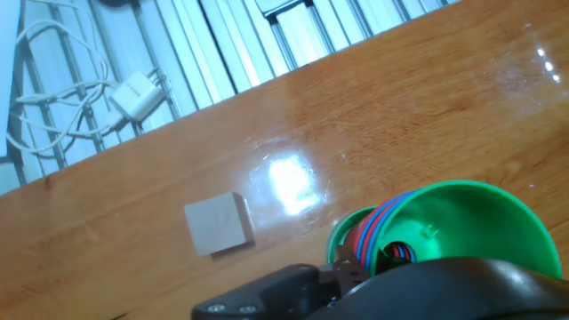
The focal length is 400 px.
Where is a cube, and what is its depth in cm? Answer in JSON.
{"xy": [219, 223], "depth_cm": 36.7}
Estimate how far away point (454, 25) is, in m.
0.439
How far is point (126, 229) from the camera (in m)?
0.422
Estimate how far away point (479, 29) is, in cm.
43.7
